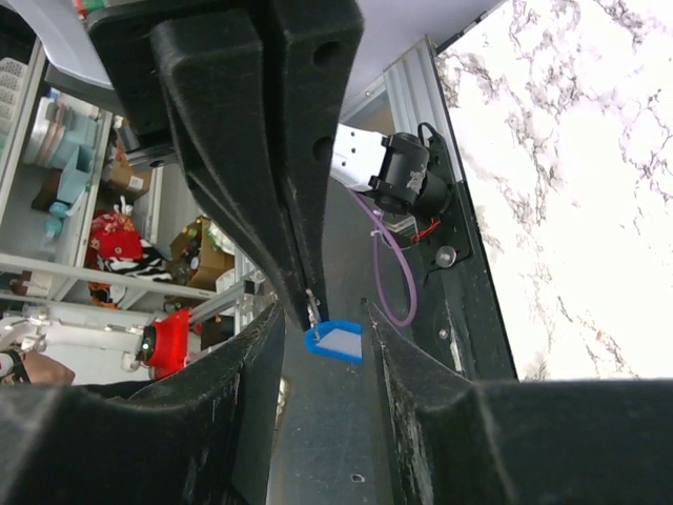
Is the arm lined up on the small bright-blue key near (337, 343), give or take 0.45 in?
No
